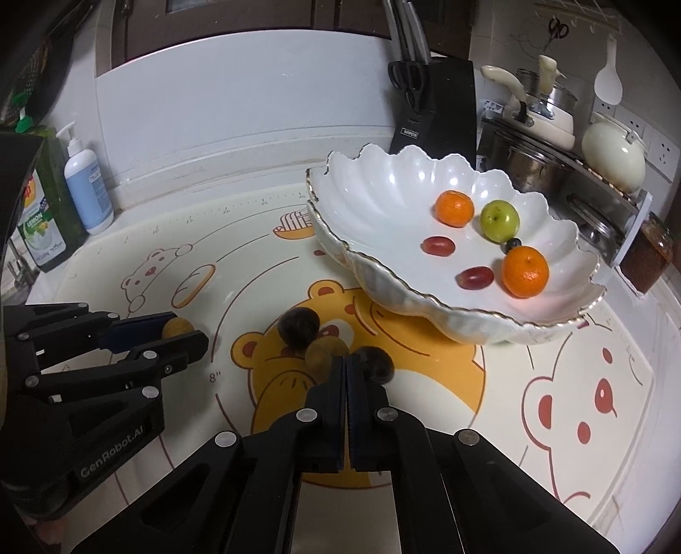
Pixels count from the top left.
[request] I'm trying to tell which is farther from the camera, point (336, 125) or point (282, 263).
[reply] point (336, 125)
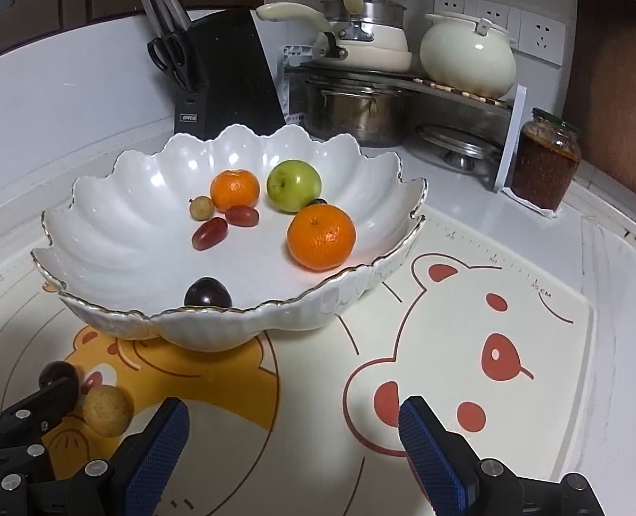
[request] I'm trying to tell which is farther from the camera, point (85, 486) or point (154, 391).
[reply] point (154, 391)
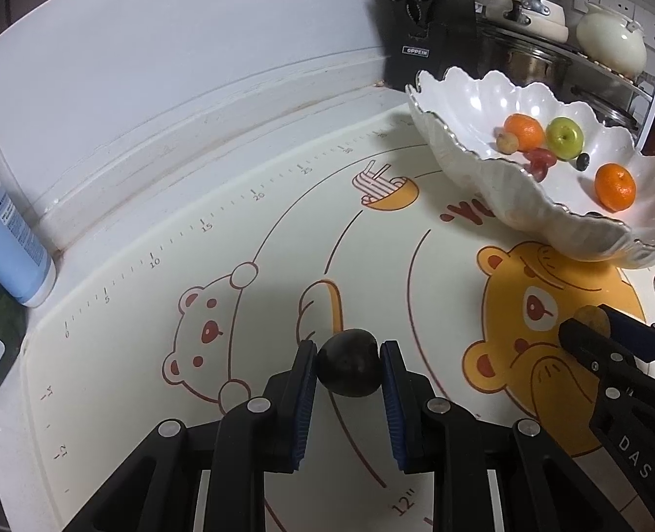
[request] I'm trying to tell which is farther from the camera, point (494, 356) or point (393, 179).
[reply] point (393, 179)
